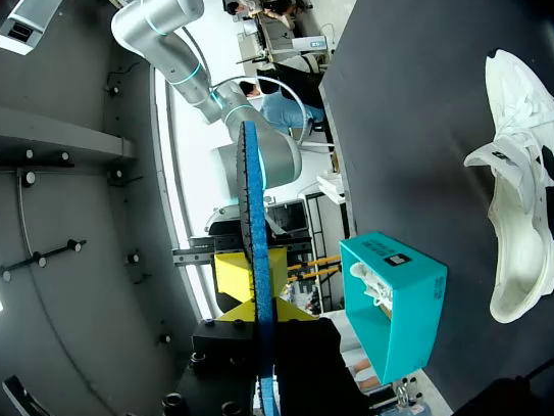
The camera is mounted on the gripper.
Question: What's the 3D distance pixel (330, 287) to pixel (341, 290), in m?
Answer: 0.21 metres.

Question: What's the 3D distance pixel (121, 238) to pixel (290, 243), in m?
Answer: 3.24 metres.

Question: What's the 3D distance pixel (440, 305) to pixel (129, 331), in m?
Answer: 3.22 metres.

